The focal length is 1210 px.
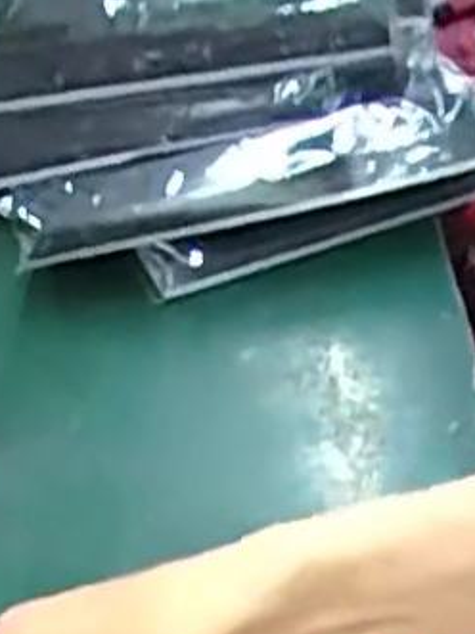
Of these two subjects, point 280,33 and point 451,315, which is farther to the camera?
point 280,33

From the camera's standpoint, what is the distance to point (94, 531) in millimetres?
650

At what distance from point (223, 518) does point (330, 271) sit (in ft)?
0.652

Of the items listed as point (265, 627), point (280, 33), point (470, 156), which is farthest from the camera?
point (280, 33)

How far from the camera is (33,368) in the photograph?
2.343 ft

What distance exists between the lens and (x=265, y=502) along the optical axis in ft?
2.106

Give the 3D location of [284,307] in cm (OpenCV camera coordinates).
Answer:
(2.9, -0.5, 75.3)

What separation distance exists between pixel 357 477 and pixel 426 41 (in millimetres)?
338

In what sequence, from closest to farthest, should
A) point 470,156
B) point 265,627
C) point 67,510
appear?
1. point 265,627
2. point 67,510
3. point 470,156

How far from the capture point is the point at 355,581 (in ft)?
1.247

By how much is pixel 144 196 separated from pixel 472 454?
0.869 ft

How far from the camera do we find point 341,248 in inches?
30.73

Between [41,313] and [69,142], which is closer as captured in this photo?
[41,313]

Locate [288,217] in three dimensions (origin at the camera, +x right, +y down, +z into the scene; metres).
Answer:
(0.031, -0.061, 0.758)

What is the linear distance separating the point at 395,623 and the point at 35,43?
562 millimetres

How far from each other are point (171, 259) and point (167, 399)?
108mm

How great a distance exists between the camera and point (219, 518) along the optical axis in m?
0.643

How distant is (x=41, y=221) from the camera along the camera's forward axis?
74.5cm

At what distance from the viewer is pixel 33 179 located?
85.3 cm

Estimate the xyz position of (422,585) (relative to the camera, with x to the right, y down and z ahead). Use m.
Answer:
(0.059, 0.085, 0.378)

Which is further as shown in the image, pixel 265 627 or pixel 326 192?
pixel 326 192

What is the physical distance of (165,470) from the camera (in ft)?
2.153

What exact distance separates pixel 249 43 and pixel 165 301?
0.181m
